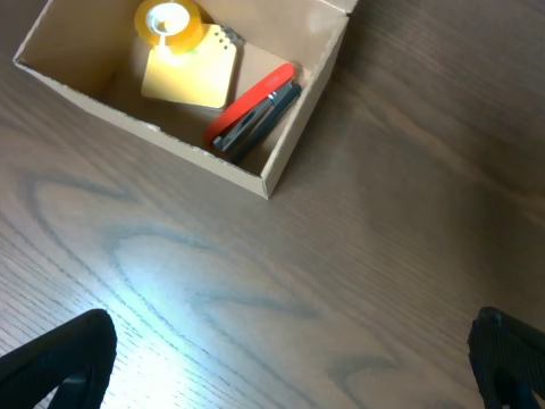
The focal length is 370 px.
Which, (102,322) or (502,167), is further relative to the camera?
(502,167)

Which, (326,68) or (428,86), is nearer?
(326,68)

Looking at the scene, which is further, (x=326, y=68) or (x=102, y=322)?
(x=326, y=68)

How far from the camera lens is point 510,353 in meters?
0.075

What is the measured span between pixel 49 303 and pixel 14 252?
0.057 m

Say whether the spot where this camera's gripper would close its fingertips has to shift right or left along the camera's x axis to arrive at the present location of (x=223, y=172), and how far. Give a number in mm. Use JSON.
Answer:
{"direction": "left", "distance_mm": 43}

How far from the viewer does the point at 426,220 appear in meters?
0.336

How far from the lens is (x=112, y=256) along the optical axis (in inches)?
13.24

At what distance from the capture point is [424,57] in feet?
1.162

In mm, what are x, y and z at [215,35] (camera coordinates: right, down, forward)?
(-53, -156, 342)

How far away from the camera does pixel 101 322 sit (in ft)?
0.303

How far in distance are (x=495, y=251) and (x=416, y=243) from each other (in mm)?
75

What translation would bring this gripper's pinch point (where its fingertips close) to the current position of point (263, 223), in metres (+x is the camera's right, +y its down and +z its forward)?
(-0.011, -0.017, 0.243)

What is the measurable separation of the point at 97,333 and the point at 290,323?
0.255m

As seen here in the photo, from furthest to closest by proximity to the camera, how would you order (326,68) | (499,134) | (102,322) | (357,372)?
(499,134) → (357,372) → (326,68) → (102,322)

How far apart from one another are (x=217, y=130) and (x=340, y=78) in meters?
0.129

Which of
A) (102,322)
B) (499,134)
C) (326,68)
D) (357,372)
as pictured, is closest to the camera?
(102,322)

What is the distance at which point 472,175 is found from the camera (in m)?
0.340

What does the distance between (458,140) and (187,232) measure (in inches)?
10.58

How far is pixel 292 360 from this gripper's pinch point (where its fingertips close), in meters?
0.251

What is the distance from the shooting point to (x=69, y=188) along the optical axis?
0.344 m

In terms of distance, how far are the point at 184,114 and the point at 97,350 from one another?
28.5cm

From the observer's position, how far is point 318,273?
332 millimetres

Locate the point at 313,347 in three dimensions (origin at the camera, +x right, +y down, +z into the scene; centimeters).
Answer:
(3.7, 12.6, 32.4)

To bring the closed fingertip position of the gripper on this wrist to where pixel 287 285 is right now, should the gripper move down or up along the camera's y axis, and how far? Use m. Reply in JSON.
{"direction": "down", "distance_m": 0.038}

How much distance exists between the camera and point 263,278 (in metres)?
0.332

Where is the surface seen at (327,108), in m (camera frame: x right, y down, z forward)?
(0.053, -0.092, 0.349)
